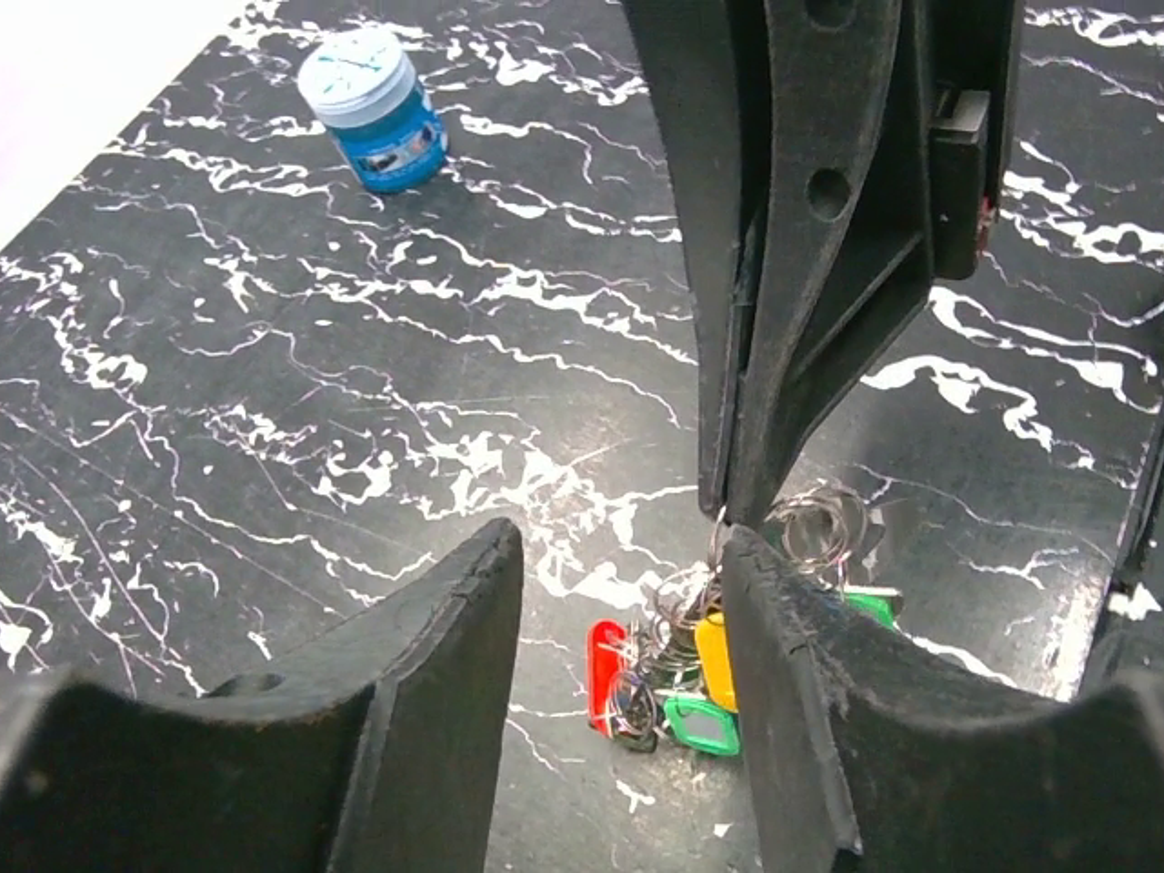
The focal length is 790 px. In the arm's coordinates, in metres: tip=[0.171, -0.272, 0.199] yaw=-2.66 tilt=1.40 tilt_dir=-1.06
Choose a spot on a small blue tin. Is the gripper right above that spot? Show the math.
Small blue tin: at (359, 86)
Spot straight below the gripper: (706, 723)
Error right in the image ≈ -0.172 m
Error up in the image ≈ 0.330 m
Image right, in the arm's axes = (cos(yaw), sin(yaw)) = (cos(-2.66), sin(-2.66)) = (-0.886, -0.463)
Image up, in the arm's axes = (-sin(yaw), cos(yaw)) = (0.463, -0.886)
Move = error right * image right + error up * image up = -0.172 * (-0.886, -0.463) + 0.330 * (0.463, -0.886) = (0.305, -0.213) m
New position = tip + move = (0.171, -0.272) + (0.305, -0.213) = (0.476, -0.485) m
Length of the move = sqrt(0.305^2 + (-0.213)^2) = 0.372 m
Lined up (within 0.02 m)? 0.372 >= 0.02, so no
